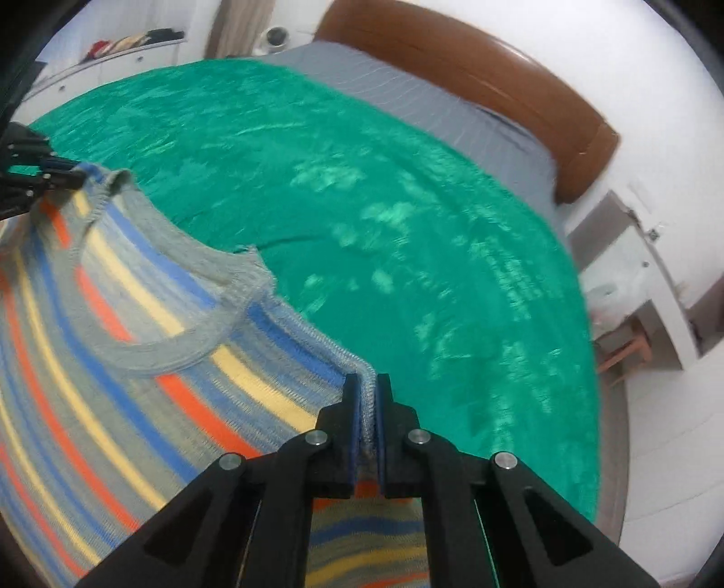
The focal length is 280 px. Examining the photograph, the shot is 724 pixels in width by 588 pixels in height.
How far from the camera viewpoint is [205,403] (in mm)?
118

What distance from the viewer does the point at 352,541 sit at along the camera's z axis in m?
0.101

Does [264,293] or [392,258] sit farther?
[392,258]

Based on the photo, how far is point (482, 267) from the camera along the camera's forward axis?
0.341 m

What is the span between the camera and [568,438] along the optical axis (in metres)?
0.222

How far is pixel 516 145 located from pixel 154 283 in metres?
1.270

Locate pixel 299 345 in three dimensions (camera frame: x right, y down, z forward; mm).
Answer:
(-34, 17, 142)

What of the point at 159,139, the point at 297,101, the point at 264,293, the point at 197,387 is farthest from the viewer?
the point at 297,101

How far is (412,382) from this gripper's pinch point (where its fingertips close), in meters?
0.091

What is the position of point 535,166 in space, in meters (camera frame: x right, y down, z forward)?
(0.704, -0.606, 0.885)

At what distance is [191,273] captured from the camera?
0.158 meters

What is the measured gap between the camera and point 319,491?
0.061m

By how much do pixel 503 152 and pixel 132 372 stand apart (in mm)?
1171

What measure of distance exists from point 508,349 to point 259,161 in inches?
14.57

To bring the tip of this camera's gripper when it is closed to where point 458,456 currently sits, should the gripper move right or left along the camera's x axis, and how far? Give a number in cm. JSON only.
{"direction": "right", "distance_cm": 2.4}

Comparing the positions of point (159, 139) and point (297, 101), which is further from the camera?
point (297, 101)

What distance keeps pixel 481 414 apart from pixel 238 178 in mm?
343

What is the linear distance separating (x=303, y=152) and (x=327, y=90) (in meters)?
0.506

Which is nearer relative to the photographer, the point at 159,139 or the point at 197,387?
the point at 197,387

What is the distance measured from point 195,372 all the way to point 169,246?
0.356 ft

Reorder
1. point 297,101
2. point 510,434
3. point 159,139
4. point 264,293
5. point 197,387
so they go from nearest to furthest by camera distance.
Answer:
1. point 197,387
2. point 264,293
3. point 510,434
4. point 159,139
5. point 297,101

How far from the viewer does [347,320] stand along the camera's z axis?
220mm

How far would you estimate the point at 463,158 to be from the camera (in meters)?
0.632

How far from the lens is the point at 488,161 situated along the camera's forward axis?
769 millimetres

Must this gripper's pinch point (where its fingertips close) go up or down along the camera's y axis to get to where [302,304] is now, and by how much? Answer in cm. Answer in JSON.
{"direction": "up", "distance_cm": 4.3}

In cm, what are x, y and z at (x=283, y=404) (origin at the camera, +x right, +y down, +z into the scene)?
(-3.9, 4.4, 12.6)

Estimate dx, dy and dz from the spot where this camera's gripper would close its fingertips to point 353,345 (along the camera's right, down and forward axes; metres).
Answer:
(-0.010, -0.012, 0.080)
